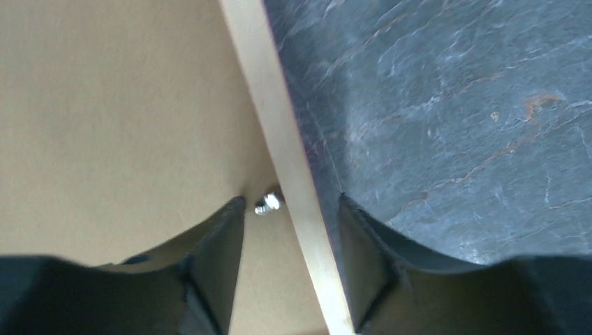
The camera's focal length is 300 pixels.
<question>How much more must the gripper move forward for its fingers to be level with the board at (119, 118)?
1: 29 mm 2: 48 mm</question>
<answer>1</answer>
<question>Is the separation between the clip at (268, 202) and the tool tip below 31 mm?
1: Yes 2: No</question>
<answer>1</answer>
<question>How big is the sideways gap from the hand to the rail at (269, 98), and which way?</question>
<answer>10 mm to the left</answer>
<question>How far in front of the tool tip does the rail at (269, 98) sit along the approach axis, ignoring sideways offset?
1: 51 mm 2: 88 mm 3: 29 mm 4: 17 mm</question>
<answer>3</answer>
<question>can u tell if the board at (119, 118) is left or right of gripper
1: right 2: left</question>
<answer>2</answer>
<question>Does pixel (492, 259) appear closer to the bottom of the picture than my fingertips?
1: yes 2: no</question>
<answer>1</answer>
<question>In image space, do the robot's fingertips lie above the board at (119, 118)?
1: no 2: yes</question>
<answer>1</answer>
